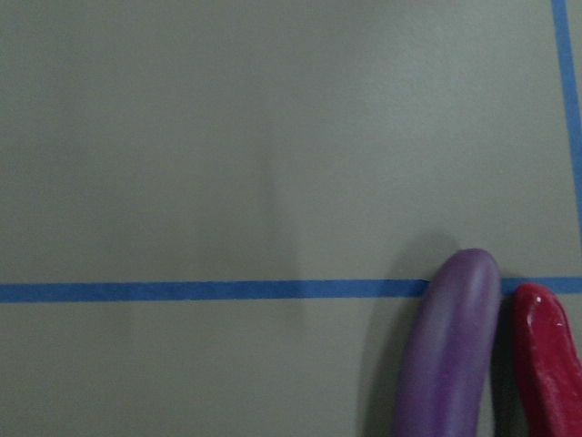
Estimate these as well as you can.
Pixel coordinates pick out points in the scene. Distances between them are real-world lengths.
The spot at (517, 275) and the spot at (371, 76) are 14.6 cm apart.
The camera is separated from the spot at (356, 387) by 23.0 cm.
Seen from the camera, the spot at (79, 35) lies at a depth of 24.5 cm.
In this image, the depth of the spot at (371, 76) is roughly 25.6 cm.
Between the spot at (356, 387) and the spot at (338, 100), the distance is 16.4 cm.
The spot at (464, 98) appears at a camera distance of 25.8 cm.
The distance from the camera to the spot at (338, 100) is 25.2 cm.
